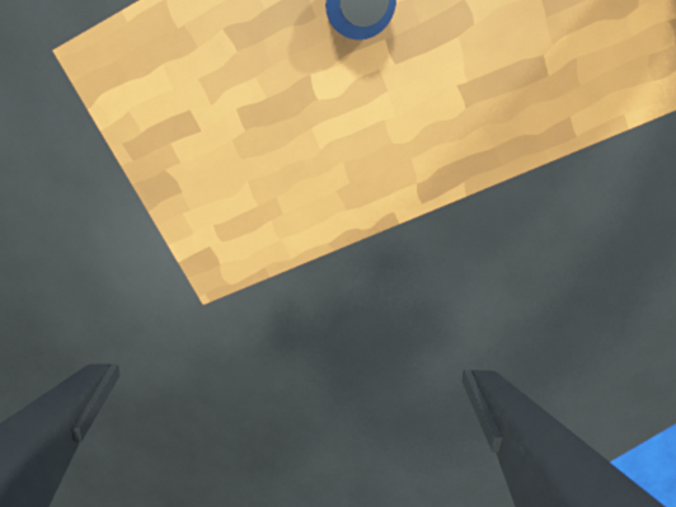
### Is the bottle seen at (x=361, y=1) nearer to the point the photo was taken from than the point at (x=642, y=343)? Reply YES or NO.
YES.

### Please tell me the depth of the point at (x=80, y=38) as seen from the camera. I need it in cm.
Around 46.0 centimetres.

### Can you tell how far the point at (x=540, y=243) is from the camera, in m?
Around 0.544 metres.

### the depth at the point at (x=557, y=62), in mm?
Around 481 millimetres.

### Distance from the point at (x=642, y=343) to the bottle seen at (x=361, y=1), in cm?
Around 44.7 centimetres.

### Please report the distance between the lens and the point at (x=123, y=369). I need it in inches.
Around 23.2 inches.

